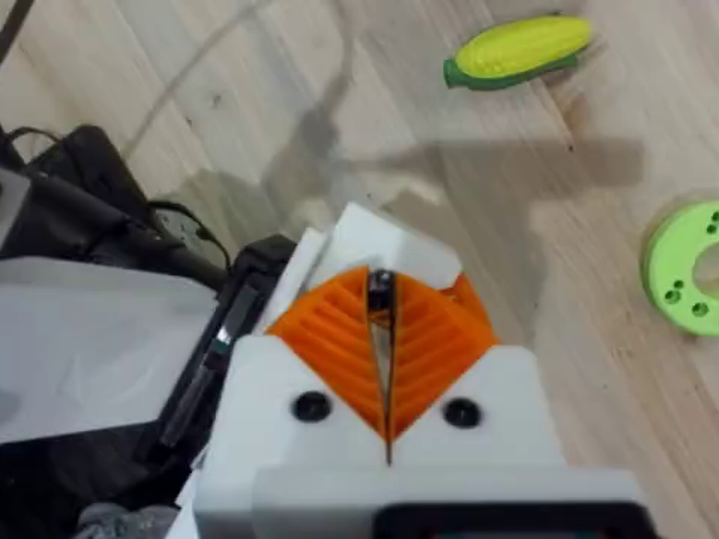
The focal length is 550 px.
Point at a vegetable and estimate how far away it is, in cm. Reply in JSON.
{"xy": [519, 48], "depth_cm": 33.8}
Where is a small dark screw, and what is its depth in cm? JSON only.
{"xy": [379, 289], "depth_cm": 17.4}
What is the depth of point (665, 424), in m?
0.393
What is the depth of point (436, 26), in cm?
37.1
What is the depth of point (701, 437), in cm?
39.1
